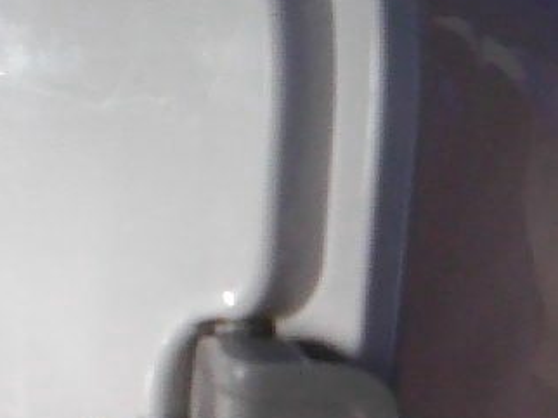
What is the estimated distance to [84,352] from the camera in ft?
0.46

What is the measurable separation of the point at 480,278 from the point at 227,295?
0.04 metres

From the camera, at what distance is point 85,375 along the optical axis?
13.9 centimetres

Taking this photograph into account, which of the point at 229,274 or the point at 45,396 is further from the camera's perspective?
the point at 45,396

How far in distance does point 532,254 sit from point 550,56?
0.104 feet

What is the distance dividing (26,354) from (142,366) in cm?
3.8

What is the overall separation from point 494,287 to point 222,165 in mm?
48

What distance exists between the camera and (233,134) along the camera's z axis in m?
0.12

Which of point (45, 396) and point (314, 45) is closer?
point (314, 45)

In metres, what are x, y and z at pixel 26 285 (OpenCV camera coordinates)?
(-0.045, 0.014, 0.153)

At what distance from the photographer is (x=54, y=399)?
0.15 meters

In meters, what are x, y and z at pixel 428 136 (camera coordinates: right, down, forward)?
(0.020, -0.010, 0.113)

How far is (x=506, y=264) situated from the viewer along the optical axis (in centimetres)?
13.6

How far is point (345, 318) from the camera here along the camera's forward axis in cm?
10.6

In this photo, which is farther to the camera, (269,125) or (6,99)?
(6,99)

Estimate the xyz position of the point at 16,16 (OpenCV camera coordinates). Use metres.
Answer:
(-0.044, -0.032, 0.145)

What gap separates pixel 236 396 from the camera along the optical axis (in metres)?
0.09

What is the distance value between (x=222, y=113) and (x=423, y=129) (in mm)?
27

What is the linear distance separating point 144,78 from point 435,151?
0.04 m

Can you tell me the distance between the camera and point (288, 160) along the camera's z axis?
0.11 metres

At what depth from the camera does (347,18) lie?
0.11 m
